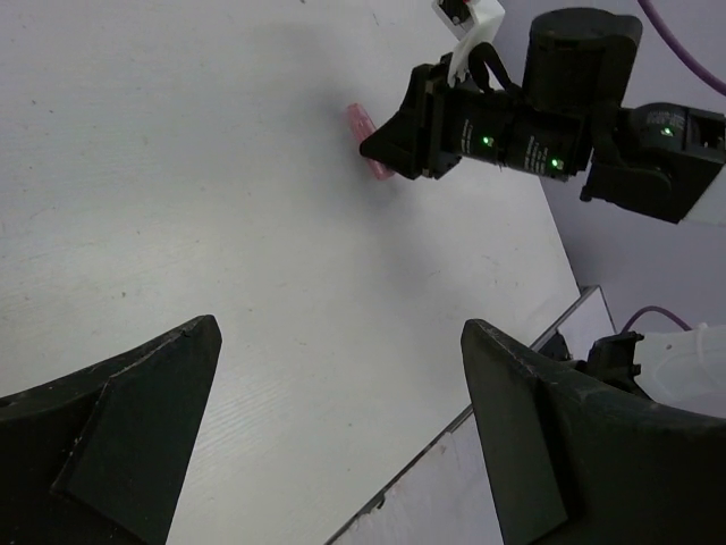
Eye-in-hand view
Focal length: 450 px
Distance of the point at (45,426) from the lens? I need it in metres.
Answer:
The depth is 0.069 meters.
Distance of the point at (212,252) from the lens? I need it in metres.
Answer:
The depth is 0.350 meters.
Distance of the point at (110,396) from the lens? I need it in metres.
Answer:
The depth is 0.087 meters.
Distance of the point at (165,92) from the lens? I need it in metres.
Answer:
The depth is 0.349 meters.
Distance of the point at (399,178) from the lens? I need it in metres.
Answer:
The depth is 0.511 meters.
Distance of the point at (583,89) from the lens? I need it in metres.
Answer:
The depth is 0.306 meters.
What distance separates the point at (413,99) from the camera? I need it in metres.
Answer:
Somewhere near 0.390 meters.
